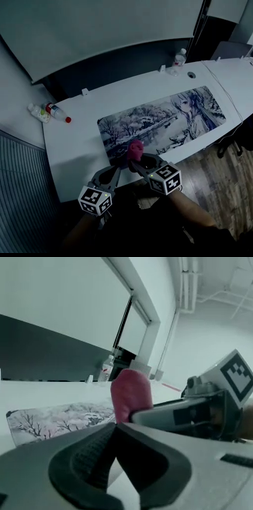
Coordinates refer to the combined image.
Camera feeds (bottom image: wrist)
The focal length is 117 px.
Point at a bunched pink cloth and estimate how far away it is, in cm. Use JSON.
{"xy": [132, 394], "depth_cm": 16.1}
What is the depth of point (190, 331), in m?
2.680
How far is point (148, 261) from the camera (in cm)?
98.3
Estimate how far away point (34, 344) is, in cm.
41.7
